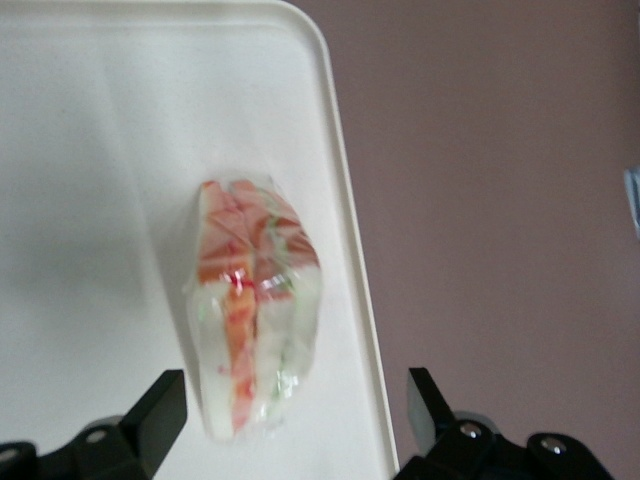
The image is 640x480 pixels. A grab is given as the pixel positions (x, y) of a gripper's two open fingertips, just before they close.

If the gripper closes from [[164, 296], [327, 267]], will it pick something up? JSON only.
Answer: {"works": true}

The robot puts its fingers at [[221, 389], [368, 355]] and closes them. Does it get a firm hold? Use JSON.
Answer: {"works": false, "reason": "finger_hits_object"}

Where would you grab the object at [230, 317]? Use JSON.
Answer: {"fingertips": [[165, 319], [329, 300]]}

